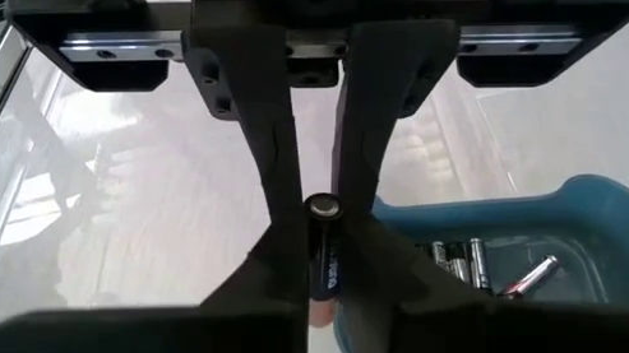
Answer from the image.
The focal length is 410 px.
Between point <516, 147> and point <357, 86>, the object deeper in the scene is point <516, 147>.
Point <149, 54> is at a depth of 12.9 centimetres.
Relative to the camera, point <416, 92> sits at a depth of 12.9 centimetres.
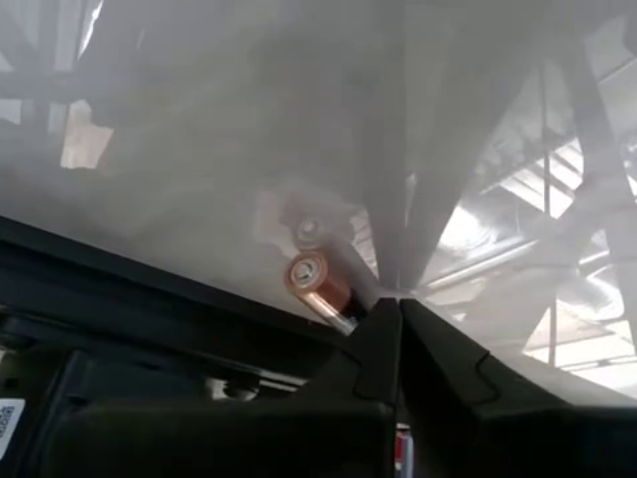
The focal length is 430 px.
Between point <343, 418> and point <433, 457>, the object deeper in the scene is point <433, 457>.
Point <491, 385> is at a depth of 6.2 centimetres.
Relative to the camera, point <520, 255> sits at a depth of 9.2 centimetres.
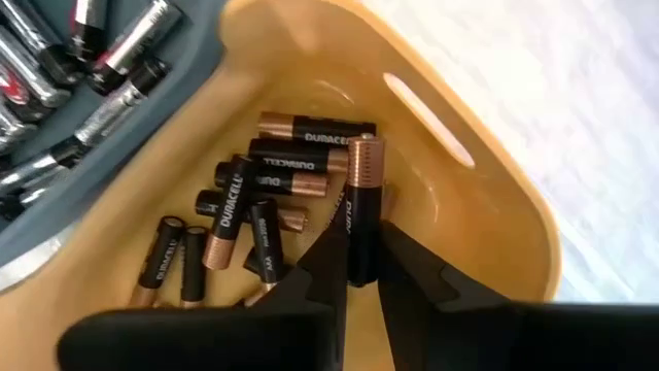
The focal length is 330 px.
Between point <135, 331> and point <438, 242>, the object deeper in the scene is point <438, 242>.
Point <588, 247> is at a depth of 13.4 centimetres.
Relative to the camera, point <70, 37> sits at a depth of 12.4 centimetres.
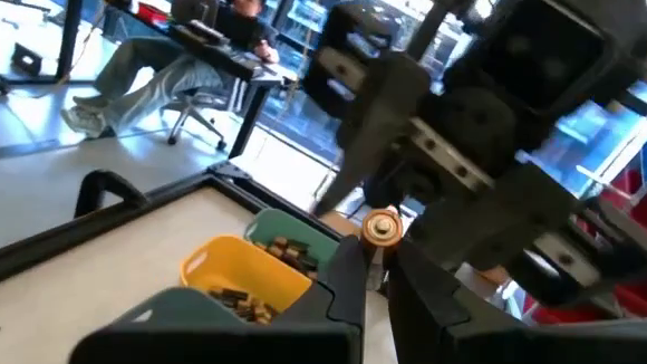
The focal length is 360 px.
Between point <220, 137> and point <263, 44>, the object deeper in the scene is point <220, 137>.
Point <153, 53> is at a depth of 246.8 centimetres.
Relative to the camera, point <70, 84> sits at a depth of 259.7 centimetres.
